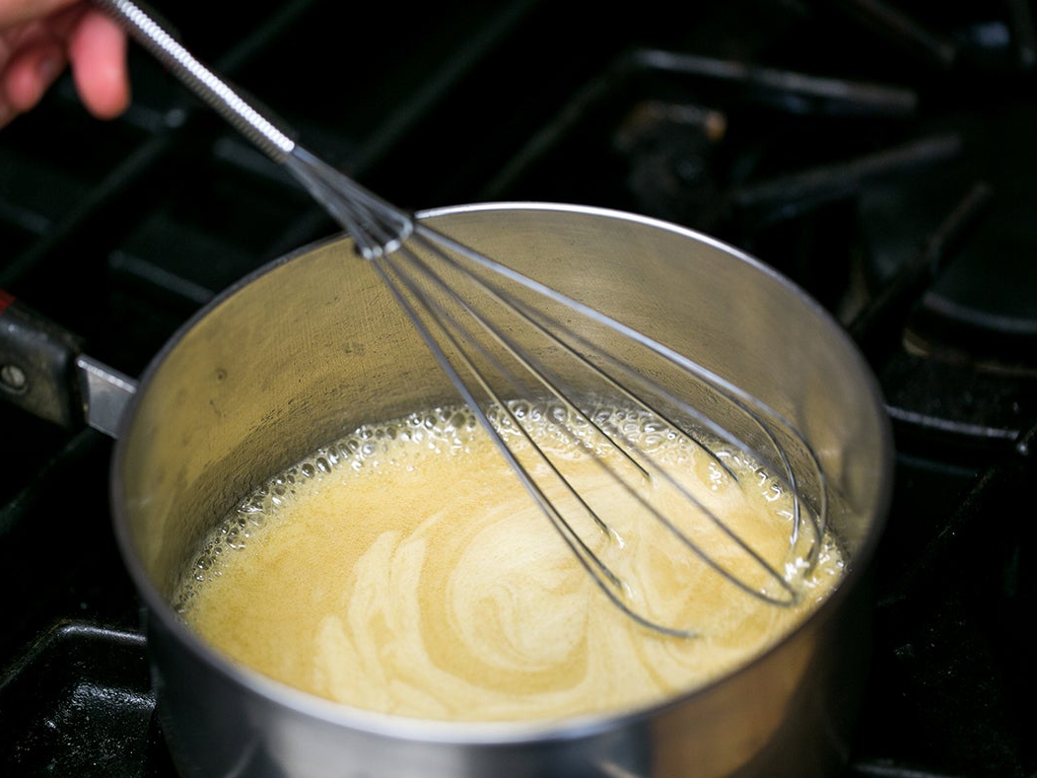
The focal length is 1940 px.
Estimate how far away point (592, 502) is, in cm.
52.1
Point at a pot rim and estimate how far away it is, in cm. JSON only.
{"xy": [488, 728], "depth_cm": 39.2}
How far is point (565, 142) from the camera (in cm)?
63.7
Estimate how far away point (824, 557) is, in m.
0.499
